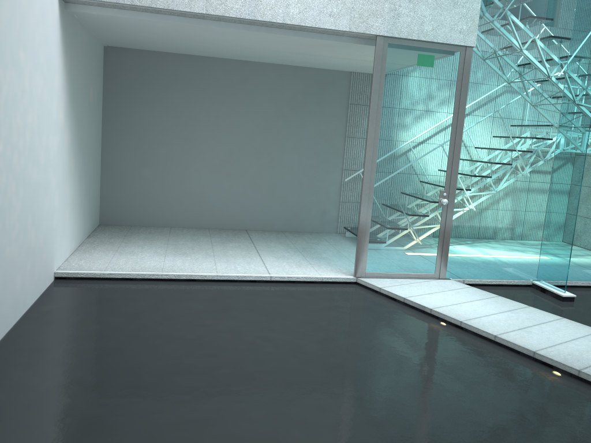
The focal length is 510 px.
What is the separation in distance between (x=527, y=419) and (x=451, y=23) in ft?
10.3

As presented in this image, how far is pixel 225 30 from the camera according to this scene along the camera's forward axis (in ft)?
14.0

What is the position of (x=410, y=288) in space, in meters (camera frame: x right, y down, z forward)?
(0.96, 0.70, 4.26)

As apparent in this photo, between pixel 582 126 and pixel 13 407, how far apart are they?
178 inches

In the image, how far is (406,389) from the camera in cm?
263

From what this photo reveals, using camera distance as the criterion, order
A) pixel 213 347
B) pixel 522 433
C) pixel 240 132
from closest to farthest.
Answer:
pixel 522 433 < pixel 213 347 < pixel 240 132

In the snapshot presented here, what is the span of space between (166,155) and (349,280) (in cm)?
275

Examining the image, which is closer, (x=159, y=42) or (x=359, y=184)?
(x=159, y=42)

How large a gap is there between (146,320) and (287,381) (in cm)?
114

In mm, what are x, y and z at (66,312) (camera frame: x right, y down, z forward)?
(-1476, 704, 3299)

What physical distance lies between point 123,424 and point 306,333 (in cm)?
139

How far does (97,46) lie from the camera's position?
524cm

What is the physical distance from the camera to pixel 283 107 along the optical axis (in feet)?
20.0

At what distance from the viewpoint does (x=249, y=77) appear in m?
5.98

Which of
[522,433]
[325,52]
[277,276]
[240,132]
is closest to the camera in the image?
[522,433]

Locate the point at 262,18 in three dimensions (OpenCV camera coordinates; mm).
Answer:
(-253, -1436, 3968)

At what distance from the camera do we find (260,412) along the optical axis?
2305 mm

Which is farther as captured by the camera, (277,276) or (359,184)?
(359,184)

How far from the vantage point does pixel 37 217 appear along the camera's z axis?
344 centimetres

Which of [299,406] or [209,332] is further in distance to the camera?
[209,332]

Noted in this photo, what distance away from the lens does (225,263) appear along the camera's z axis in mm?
4578

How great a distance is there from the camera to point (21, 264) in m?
3.14

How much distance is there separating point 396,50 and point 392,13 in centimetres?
29
